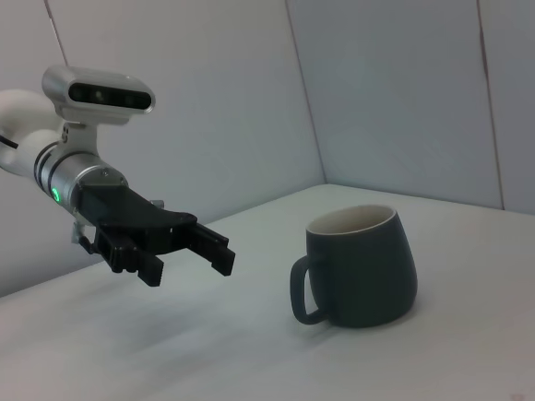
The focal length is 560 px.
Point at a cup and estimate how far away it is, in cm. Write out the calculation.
Location: (360, 262)
Opposite edges: (292, 266), (414, 266)
Apparent span = 414 - 292 = 122 px
True span ≈ 10.5 cm
Distance = focal length × true span / apparent span = 560 × 10.5 / 122 = 48.2 cm
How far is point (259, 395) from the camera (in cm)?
41.9
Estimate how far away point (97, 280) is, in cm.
78.4
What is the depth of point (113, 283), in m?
0.753
